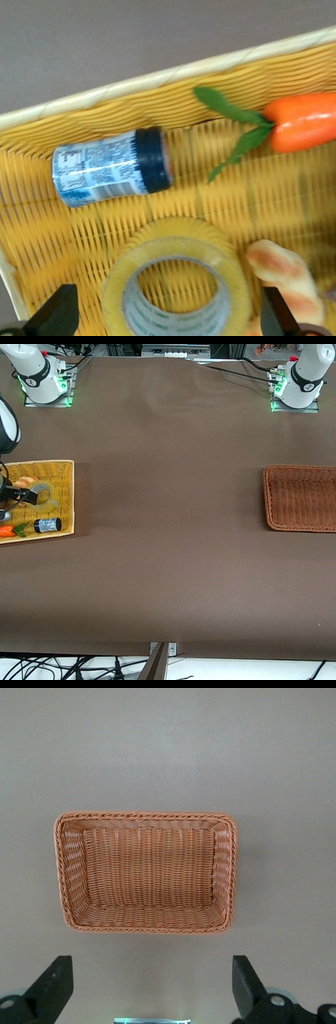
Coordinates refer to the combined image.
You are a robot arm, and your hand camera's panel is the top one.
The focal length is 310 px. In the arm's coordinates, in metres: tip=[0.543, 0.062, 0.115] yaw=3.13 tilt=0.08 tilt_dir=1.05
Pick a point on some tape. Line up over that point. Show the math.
Tape: at (177, 301)
Where the gripper would land: (180, 247)
Error right in the picture ~ -0.007 m
Error up in the picture ~ -0.076 m
Picture right, in the arm's axes = (cos(yaw), sin(yaw)) = (cos(3.13), sin(3.13)) = (-1.000, 0.012)
Picture up, in the arm's axes = (-sin(yaw), cos(yaw)) = (-0.012, -1.000)
Move = error right * picture right + error up * picture up = -0.007 * (-1.000, 0.012) + (-0.076) * (-0.012, -1.000) = (0.008, 0.076) m
Target = tip + move = (0.543, 0.062) + (0.008, 0.076) = (0.551, 0.138) m
Length of the move = sqrt(0.008**2 + 0.076**2) = 0.076 m
Lined up already (within 0.02 m)? 0.076 >= 0.02, so no
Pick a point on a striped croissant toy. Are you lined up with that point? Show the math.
Striped croissant toy: at (285, 285)
Where the gripper would land: (180, 247)
Error right in the picture ~ 0.082 m
Error up in the picture ~ -0.040 m
Picture right, in the arm's axes = (cos(yaw), sin(yaw)) = (cos(3.13), sin(3.13)) = (-1.000, 0.012)
Picture up, in the arm's axes = (-sin(yaw), cos(yaw)) = (-0.012, -1.000)
Move = error right * picture right + error up * picture up = 0.082 * (-1.000, 0.012) + (-0.040) * (-0.012, -1.000) = (-0.082, 0.041) m
Target = tip + move = (0.543, 0.062) + (-0.082, 0.041) = (0.461, 0.103) m
Length of the move = sqrt((-0.082)**2 + 0.041**2) = 0.092 m
Lined up (within 0.02 m)? 0.092 >= 0.02, so no
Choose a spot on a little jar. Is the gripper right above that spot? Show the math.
Little jar: at (112, 167)
Where the gripper would land: (180, 247)
Error right in the picture ~ -0.046 m
Error up in the picture ~ 0.059 m
Picture right, in the arm's axes = (cos(yaw), sin(yaw)) = (cos(3.13), sin(3.13)) = (-1.000, 0.012)
Picture up, in the arm's axes = (-sin(yaw), cos(yaw)) = (-0.012, -1.000)
Move = error right * picture right + error up * picture up = -0.046 * (-1.000, 0.012) + 0.059 * (-0.012, -1.000) = (0.045, -0.060) m
Target = tip + move = (0.543, 0.062) + (0.045, -0.060) = (0.588, 0.002) m
Length of the move = sqrt(0.045**2 + (-0.060)**2) = 0.075 m
Lined up (within 0.02 m)? 0.075 >= 0.02, so no
